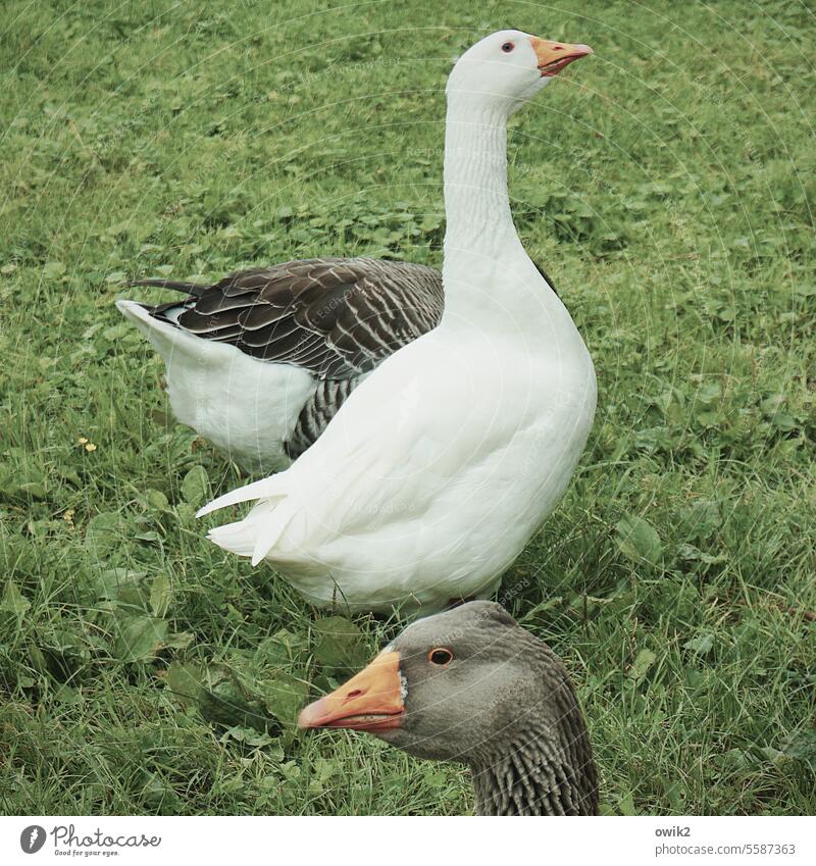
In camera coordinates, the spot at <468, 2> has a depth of 2.59 m.
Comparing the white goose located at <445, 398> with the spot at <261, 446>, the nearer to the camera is the white goose located at <445, 398>.
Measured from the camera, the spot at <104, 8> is 2.59 m away.
